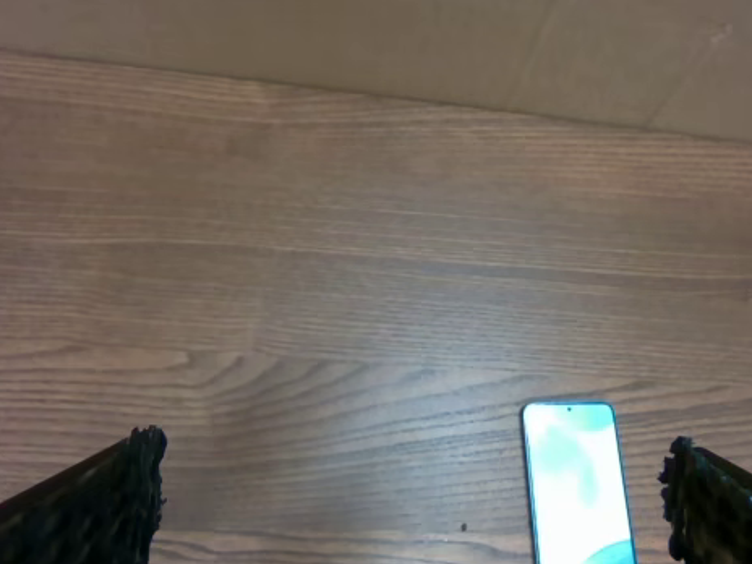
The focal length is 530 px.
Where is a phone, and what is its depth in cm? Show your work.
Pixel: (574, 461)
Edges: (530, 492), (624, 484)
Span in pixels = √((624 - 530)² + (492 - 484)²) = 94 px
Physical span ≈ 7.5 cm
Distance from the camera = focal length × physical span / span in pixels = 530 × 7.5 / 94 = 42.3 cm
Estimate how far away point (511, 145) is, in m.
0.501
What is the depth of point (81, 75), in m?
0.460
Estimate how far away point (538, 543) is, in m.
0.380
